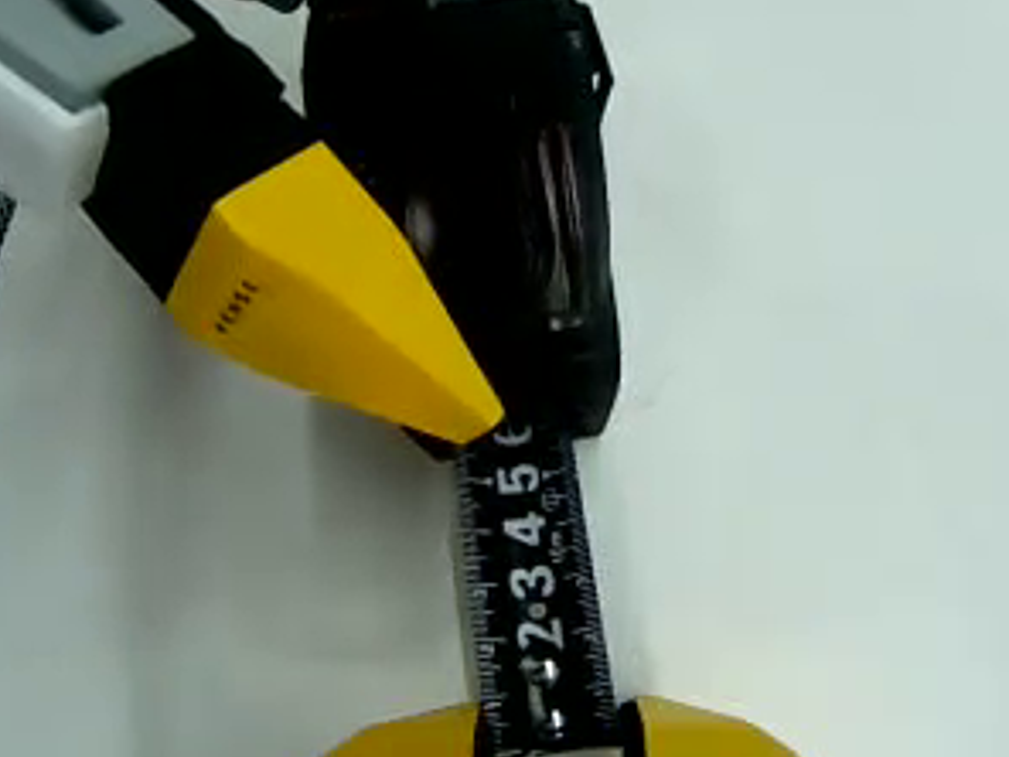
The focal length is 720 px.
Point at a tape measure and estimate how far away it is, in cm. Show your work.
Location: (523, 509)
Edges: (465, 600), (589, 579)
Apparent size = √((589 − 465)² + (600 − 579)²) = 126 px
Actual size ≈ 2.2 cm
Depth = focal length × actual size ÷ apparent size = 720 × 2.2 ÷ 126 = 12.6 cm
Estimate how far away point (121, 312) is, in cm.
17.7
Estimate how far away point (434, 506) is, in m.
0.146
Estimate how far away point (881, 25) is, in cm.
20.5
